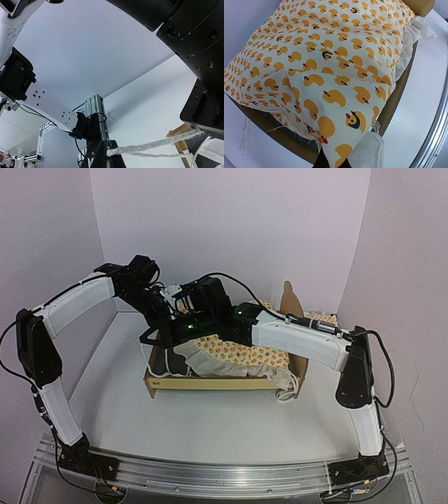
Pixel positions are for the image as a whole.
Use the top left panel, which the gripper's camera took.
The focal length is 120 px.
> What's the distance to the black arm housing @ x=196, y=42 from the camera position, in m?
Approx. 0.042 meters
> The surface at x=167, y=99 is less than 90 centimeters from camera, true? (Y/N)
Y
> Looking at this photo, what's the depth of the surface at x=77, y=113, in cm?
Approx. 37.2 centimeters
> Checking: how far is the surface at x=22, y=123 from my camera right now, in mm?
Approx. 1240 millimeters
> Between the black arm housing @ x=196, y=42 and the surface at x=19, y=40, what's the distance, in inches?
Approx. 19.9 inches
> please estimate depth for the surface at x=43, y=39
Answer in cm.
Approx. 36.6 centimeters
